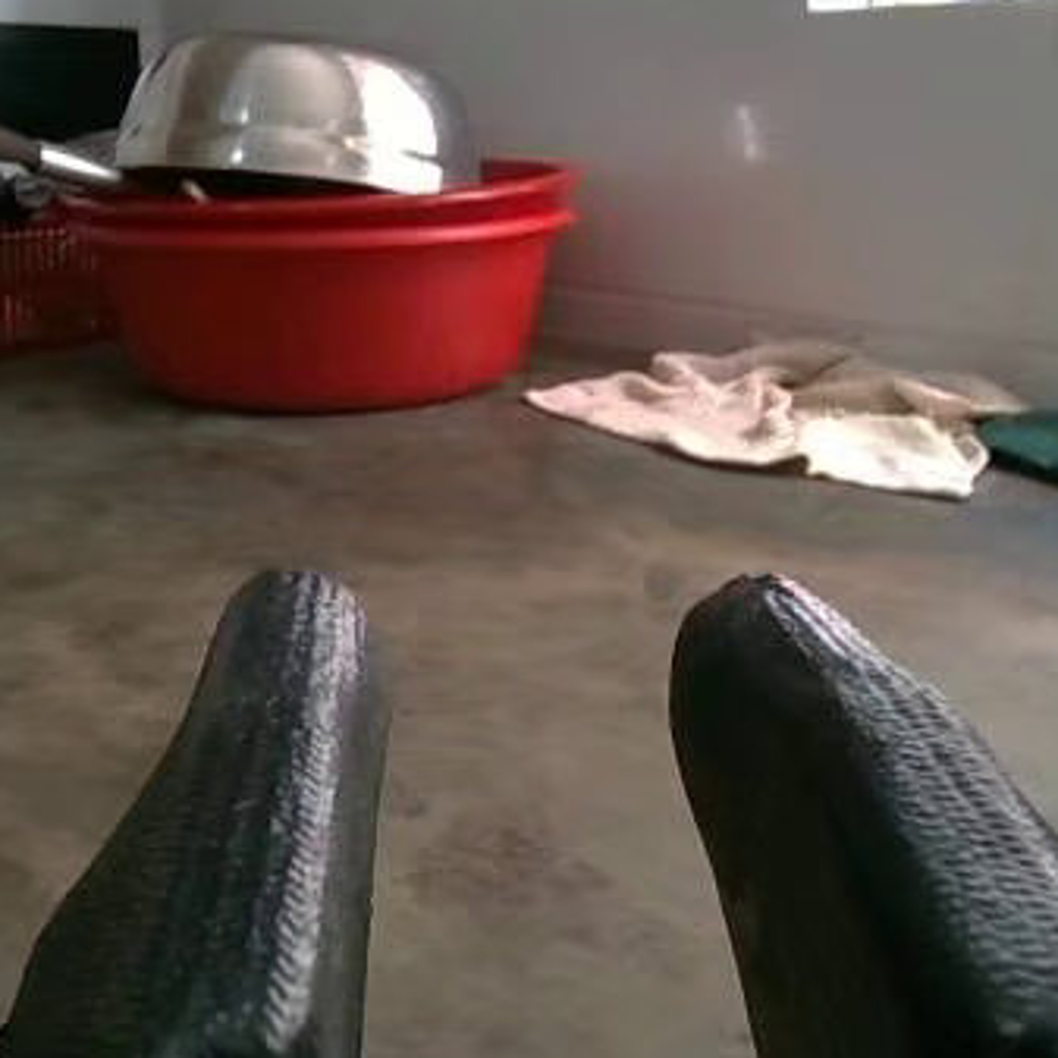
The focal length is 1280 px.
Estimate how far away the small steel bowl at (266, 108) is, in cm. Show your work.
True span ≈ 17.2 cm
Edges: (134, 97), (468, 127)
Apparent span = √((468 − 134)² + (127 − 97)²) = 335 px
Depth = focal length × true span / apparent span = 1280 × 17.2 / 335 = 65.7 cm
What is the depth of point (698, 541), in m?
0.47
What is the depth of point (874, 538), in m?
0.47
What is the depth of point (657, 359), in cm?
69.3
